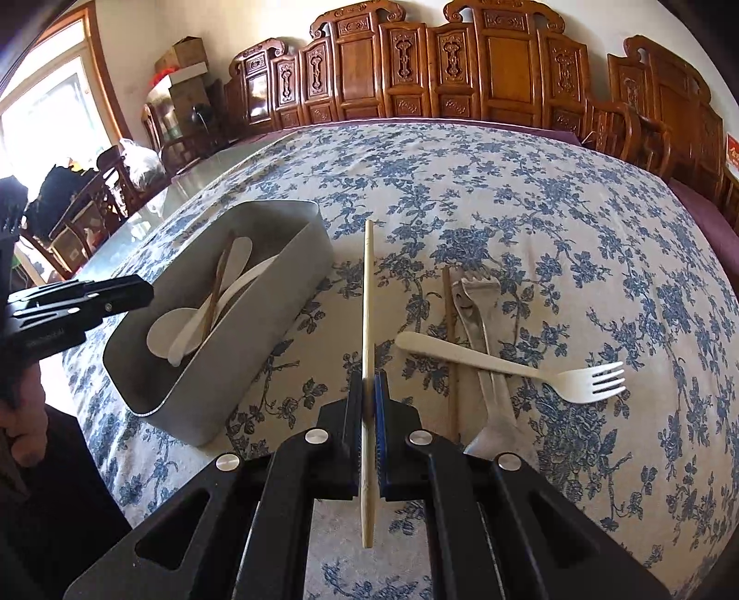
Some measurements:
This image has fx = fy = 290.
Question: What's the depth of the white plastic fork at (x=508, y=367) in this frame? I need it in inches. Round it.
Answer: 6 inches.

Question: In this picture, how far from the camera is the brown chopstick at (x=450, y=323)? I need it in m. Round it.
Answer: 0.19 metres.

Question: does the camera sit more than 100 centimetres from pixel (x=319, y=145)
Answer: No.

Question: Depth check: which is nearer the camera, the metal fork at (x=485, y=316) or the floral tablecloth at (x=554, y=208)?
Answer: The metal fork.

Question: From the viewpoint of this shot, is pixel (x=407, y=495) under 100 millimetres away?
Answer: Yes.

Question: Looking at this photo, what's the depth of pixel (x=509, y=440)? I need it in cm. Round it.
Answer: 12 centimetres.

